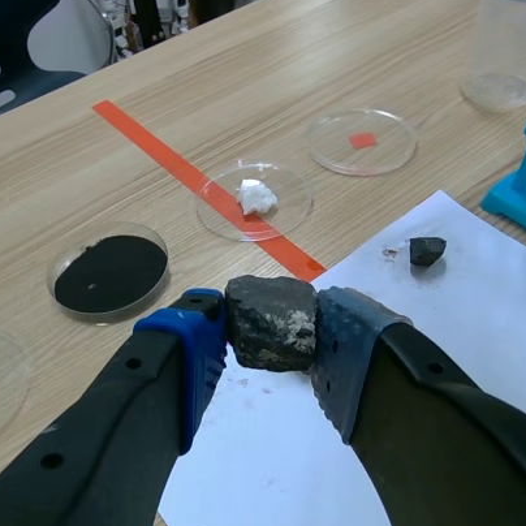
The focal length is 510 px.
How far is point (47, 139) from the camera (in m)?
0.491
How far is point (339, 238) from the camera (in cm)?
37.3
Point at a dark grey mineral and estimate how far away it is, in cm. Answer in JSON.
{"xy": [427, 249], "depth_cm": 33.6}
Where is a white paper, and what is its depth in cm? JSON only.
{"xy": [271, 505], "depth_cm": 26.3}
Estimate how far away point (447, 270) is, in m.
0.345
